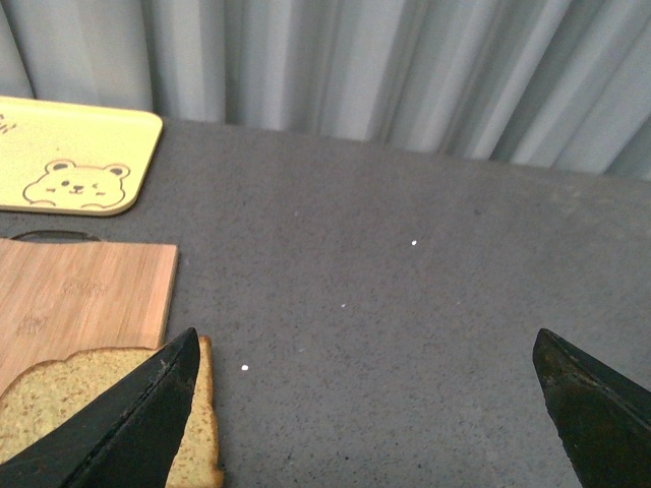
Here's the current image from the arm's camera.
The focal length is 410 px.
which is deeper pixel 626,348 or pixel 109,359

pixel 626,348

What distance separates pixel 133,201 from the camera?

roughly 18.0in

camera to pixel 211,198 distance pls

roughly 19.6in

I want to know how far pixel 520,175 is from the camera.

roughly 26.5in

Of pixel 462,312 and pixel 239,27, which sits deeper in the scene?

pixel 239,27

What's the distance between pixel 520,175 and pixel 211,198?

roughly 19.8in

